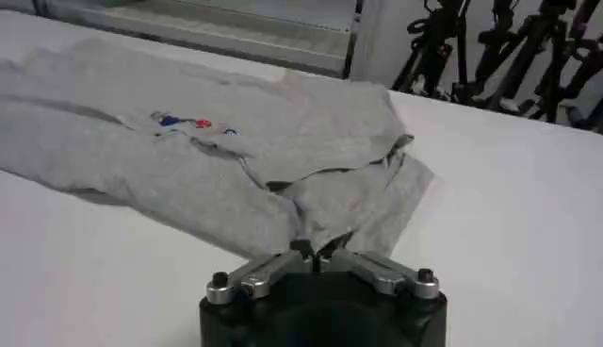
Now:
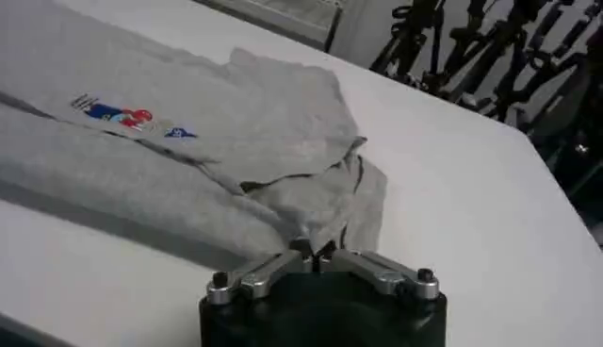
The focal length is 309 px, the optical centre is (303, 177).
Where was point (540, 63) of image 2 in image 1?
[585, 53]
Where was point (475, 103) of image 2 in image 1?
[516, 107]
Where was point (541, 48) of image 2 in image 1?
[584, 36]
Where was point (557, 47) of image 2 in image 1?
[601, 32]
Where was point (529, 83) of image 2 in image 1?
[576, 76]
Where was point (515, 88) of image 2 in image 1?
[561, 84]
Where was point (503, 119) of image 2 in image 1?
[553, 119]
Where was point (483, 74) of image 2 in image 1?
[521, 75]
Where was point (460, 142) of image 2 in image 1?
[532, 160]
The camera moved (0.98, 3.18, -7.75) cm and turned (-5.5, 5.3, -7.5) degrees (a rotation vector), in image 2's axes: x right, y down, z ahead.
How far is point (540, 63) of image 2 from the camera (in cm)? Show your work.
In image 1: (585, 53)
Lens distortion: small
Without the rotation = (585, 53) rotated by (5.5, -5.3, 7.5) degrees = (560, 64)
Parallax in x = 560 − 540 = 20 px
Pixels from centre = 560 − 303 = 257 px
Depth = (focal length × move right − pixels from centre × move ahead) ÷ parallax = (309 × 0.98 − 257 × (-7.75)) ÷ 20 = (302.82 − (-1991.75)) ÷ 20 = 2294.57 ÷ 20 = 114.7 cm
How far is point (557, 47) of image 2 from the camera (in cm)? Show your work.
In image 1: (601, 32)
Lens distortion: small
Without the rotation = (601, 32) rotated by (5.5, -5.3, 7.5) degrees = (578, 46)
Parallax in x = 578 − 557 = 21 px
Pixels from centre = 578 − 303 = 275 px
Depth = (focal length × move right − pixels from centre × move ahead) ÷ parallax = (309 × 0.98 − 275 × (-7.75)) ÷ 21 = (302.82 − (-2131.25)) ÷ 21 = 2434.07 ÷ 21 = 115.9 cm
